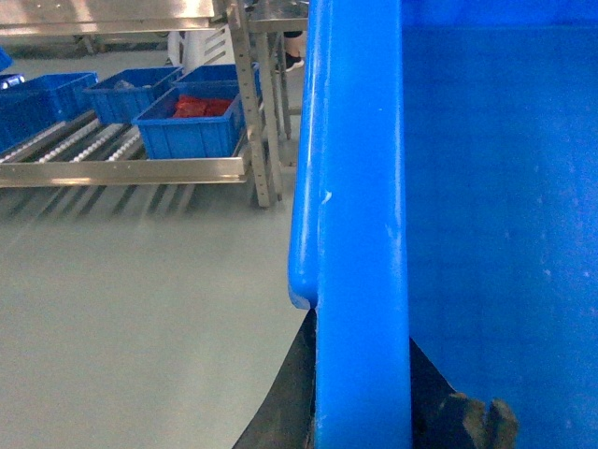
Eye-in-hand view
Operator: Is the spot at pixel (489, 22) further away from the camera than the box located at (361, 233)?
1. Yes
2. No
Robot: 1.
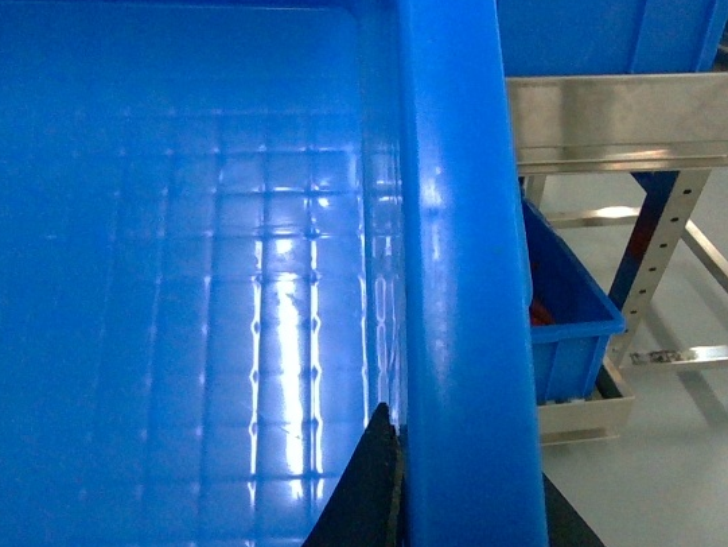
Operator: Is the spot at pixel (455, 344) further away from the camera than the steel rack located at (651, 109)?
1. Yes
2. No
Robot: 2.
